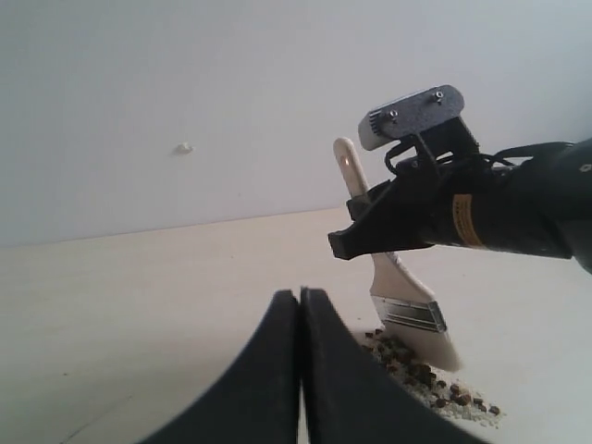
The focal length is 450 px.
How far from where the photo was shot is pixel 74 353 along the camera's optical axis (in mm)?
437

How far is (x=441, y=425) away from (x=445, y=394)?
39.4 cm

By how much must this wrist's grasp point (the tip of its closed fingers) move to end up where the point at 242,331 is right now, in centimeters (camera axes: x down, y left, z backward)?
(10.4, 5.6, -35.8)

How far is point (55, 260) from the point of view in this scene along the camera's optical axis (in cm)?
60.1

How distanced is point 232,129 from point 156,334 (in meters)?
0.329

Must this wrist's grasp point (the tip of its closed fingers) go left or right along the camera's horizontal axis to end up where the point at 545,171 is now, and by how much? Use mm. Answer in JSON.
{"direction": "right", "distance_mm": 122}

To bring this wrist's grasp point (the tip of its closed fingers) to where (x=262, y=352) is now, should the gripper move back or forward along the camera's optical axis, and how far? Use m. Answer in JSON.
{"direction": "back", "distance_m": 0.035}

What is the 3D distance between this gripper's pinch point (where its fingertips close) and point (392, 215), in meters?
0.198

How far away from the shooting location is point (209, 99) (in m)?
0.653

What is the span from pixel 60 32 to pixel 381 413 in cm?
61.5

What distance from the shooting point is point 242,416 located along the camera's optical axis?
6.5 cm

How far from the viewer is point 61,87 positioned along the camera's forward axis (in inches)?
22.75

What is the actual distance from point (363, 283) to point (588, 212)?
39.3cm

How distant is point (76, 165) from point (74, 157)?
0.42 inches

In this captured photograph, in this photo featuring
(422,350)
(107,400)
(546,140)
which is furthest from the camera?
(546,140)

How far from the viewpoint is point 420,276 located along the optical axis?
0.605 meters

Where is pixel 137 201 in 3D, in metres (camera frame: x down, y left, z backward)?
(-0.001, 0.231, -0.673)

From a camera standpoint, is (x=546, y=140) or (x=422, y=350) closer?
(x=422, y=350)

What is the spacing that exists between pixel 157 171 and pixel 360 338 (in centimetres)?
37.9

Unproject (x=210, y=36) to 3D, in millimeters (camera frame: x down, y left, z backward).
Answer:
(-223, 113, -618)

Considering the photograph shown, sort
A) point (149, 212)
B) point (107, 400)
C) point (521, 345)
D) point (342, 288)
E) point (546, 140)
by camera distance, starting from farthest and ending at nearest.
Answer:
1. point (546, 140)
2. point (149, 212)
3. point (342, 288)
4. point (521, 345)
5. point (107, 400)

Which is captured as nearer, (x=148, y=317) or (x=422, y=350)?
(x=422, y=350)

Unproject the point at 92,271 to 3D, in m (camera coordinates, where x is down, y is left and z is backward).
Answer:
(0.088, 0.255, -0.578)

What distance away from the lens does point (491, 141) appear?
884 mm

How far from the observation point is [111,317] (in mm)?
492

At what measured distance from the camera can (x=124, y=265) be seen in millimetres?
596
